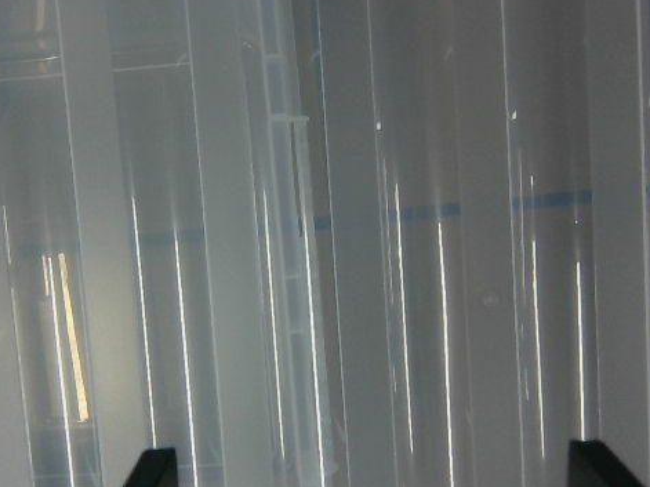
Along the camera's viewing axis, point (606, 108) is 0.477 m out.
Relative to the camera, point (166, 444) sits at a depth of 0.493 m.
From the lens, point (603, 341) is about 0.496 m away.
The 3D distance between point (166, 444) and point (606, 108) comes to 0.418 m.
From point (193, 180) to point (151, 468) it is 0.358 m.
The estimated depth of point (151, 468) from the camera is 0.133 m.
